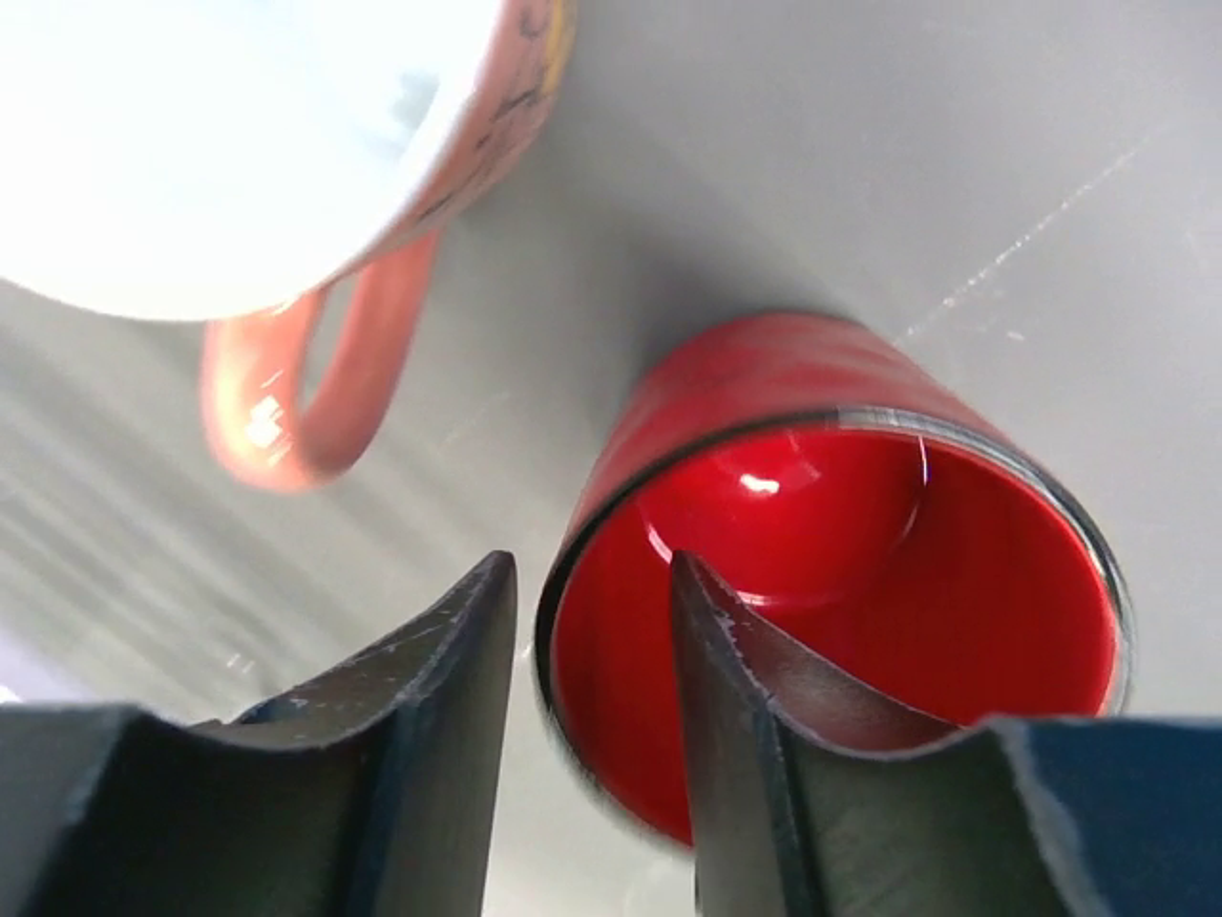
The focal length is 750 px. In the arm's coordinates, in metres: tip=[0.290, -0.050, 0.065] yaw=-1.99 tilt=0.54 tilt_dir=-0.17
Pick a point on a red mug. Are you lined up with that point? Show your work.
Red mug: pixel (787, 449)
Where the gripper would land: (592, 566)
Offset right in the picture ≈ 0.041 m
Offset up in the picture ≈ 0.011 m
Picture right, in the arm's axes = (cos(yaw), sin(yaw)) = (cos(-1.99), sin(-1.99)) = (-0.407, -0.913)
Picture up, in the arm's axes = (-sin(yaw), cos(yaw)) = (0.913, -0.407)
Move = offset right · picture right + offset up · picture up = 0.041 · (-0.407, -0.913) + 0.011 · (0.913, -0.407) = (-0.007, -0.042) m
Goal = tip + move = (0.290, -0.050) + (-0.007, -0.042) = (0.283, -0.092) m
Distance to move = √((-0.007)² + (-0.042)²) = 0.043 m
Lined up (within 0.02 m)? 0.043 ≥ 0.02, so no
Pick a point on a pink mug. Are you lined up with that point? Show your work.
Pink mug: pixel (277, 444)
Where the gripper would land: (592, 566)
Offset right in the picture ≈ -0.043 m
Offset up in the picture ≈ 0.033 m
Picture right, in the arm's axes = (cos(yaw), sin(yaw)) = (cos(-1.99), sin(-1.99)) = (-0.407, -0.913)
Picture up, in the arm's axes = (-sin(yaw), cos(yaw)) = (0.913, -0.407)
Move = offset right · picture right + offset up · picture up = -0.043 · (-0.407, -0.913) + 0.033 · (0.913, -0.407) = (0.048, 0.026) m
Goal = tip + move = (0.290, -0.050) + (0.048, 0.026) = (0.338, -0.024) m
Distance to move = √(0.048² + 0.026²) = 0.055 m
Lined up (within 0.02 m)? 0.055 ≥ 0.02, so no
